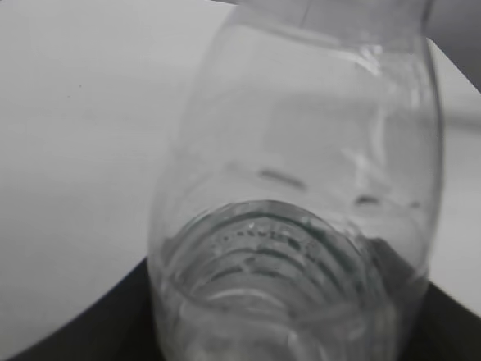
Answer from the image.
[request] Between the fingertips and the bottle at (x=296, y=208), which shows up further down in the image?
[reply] The fingertips
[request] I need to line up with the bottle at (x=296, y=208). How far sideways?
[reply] Right: 17 millimetres
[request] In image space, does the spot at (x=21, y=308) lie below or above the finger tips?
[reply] Below
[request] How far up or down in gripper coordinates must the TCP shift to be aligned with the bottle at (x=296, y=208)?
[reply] Down: 44 millimetres
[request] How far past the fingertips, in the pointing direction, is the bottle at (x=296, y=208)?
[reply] Approximately 115 millimetres
